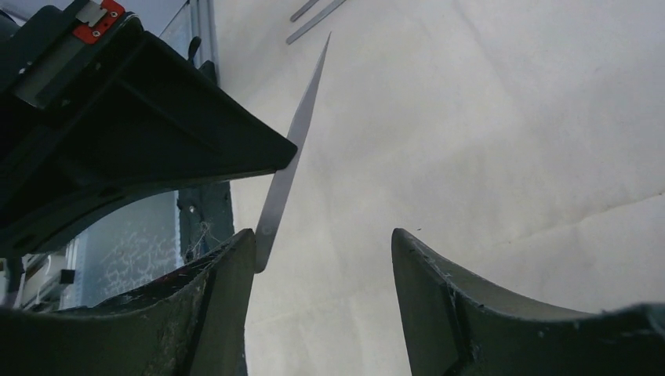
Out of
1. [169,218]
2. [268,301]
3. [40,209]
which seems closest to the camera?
[40,209]

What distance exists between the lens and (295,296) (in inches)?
12.46

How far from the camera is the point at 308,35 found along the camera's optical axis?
391mm

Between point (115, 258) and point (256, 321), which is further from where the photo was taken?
point (115, 258)

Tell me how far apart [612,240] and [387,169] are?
154 millimetres

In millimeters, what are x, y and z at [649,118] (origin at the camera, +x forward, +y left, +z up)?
(186, -175, 40)

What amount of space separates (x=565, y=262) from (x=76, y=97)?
252 millimetres

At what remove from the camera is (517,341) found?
5.1cm

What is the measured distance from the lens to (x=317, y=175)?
0.33 m

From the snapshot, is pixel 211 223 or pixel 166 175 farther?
pixel 211 223

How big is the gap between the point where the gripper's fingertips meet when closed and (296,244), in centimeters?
18.7

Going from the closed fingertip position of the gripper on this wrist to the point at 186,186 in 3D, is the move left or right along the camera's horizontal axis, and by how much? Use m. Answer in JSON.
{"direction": "left", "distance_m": 0.065}

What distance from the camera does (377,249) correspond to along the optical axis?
27.3 cm

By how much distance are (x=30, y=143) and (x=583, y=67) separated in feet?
0.94

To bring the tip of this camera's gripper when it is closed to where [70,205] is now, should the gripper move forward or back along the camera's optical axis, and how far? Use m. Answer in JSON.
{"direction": "back", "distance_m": 0.024}

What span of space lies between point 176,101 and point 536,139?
21.3 centimetres

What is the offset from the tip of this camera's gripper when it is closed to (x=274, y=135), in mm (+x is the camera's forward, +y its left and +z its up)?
(15, 24, 47)

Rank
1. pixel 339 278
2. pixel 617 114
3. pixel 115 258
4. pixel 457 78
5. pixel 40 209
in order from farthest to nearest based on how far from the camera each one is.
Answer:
pixel 115 258
pixel 339 278
pixel 457 78
pixel 617 114
pixel 40 209

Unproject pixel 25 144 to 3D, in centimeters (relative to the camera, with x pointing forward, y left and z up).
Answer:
(11.9, 10.9, 1.6)

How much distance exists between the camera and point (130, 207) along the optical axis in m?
0.59

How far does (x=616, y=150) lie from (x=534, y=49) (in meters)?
0.09

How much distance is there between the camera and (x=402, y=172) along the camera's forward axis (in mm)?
275

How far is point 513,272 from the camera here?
0.21m

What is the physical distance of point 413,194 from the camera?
10.41 inches

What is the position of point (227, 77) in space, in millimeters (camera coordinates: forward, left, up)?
(486, 152, 162)

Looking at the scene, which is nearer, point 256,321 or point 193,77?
point 193,77

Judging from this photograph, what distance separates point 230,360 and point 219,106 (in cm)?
10.6
